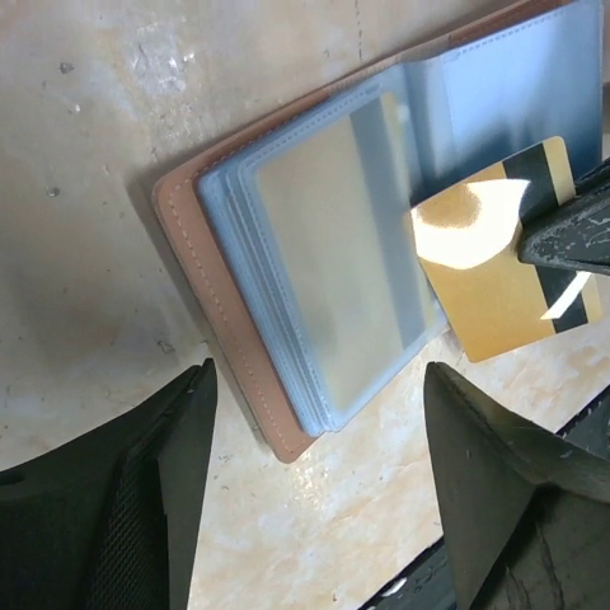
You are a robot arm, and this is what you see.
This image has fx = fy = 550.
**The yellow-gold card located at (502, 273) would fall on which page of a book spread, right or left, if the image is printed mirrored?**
left

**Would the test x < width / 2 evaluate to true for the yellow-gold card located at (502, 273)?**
no

